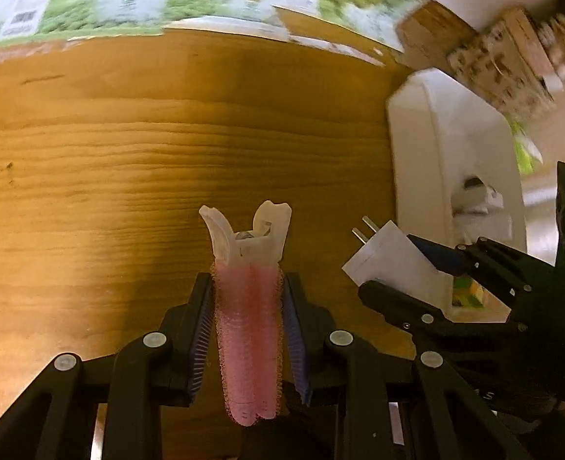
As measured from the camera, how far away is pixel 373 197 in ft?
1.10

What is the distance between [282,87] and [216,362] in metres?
0.29

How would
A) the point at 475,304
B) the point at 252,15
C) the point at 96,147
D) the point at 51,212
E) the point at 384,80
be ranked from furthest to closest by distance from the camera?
the point at 384,80
the point at 475,304
the point at 252,15
the point at 96,147
the point at 51,212

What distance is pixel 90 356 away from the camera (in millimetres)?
203

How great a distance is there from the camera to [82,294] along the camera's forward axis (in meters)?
0.21

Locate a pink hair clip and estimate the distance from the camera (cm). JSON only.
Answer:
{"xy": [248, 333], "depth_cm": 11.7}

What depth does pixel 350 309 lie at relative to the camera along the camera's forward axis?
308 millimetres

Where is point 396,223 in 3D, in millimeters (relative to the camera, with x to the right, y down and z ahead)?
(138, -6, 346)

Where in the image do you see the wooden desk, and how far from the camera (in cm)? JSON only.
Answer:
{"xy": [98, 181], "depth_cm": 22.0}

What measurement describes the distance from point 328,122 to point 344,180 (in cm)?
6.8

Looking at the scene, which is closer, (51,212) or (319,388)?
(319,388)

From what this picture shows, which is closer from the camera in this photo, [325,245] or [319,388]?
[319,388]

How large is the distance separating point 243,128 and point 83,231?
6.97 inches

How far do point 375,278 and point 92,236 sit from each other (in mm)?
218

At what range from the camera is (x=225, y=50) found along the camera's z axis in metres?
0.28

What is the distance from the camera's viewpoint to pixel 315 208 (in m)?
0.30

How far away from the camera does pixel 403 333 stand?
1.110 ft

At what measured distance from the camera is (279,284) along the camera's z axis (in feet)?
0.39

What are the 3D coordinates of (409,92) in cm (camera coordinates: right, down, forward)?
(15.8, -16.0, 31.5)

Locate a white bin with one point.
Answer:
(440, 133)
